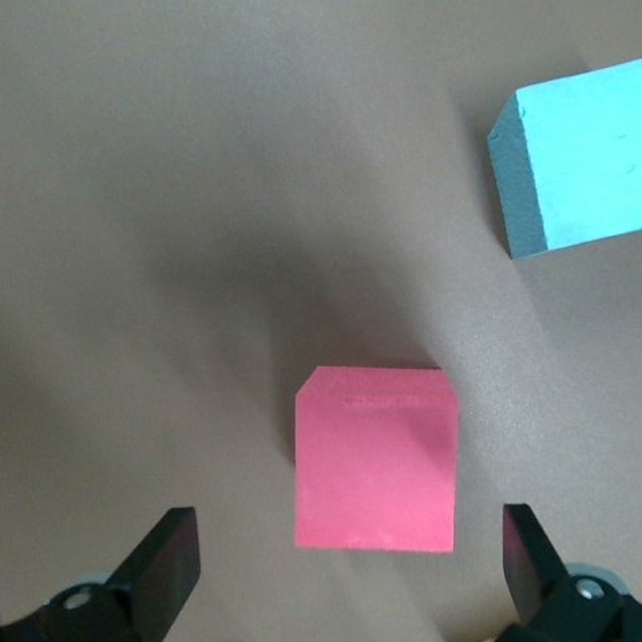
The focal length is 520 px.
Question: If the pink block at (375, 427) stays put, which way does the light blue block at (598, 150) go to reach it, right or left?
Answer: left

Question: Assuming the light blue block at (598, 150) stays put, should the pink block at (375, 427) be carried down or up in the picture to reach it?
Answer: up

